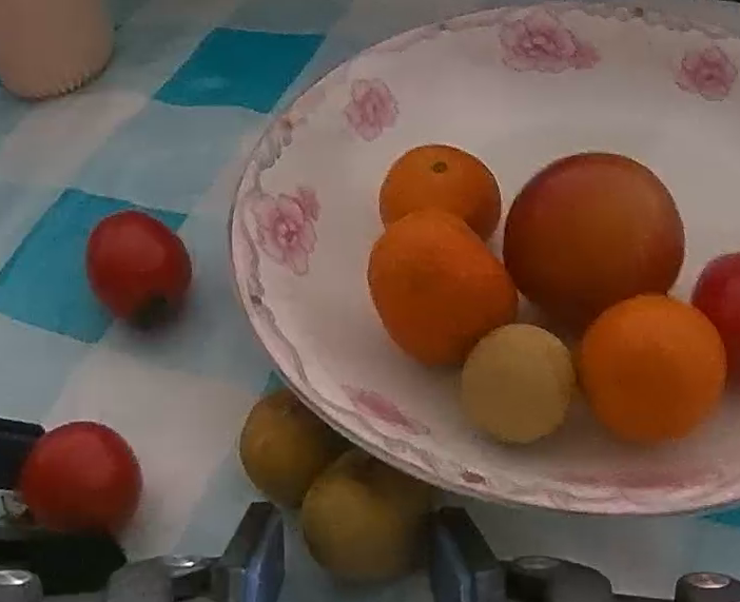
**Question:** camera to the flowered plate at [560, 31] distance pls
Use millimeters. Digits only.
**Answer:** 250

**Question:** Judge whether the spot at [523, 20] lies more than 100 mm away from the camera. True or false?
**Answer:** true

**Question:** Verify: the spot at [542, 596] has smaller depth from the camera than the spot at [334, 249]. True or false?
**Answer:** true

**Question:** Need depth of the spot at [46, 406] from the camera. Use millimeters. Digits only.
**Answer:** 208

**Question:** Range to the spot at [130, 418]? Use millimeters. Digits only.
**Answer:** 203

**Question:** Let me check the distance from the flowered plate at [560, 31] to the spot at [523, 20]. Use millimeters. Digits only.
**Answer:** 13

